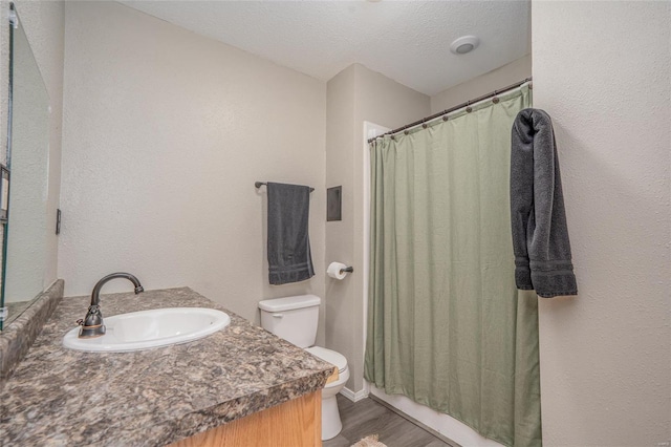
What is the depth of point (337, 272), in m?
2.125
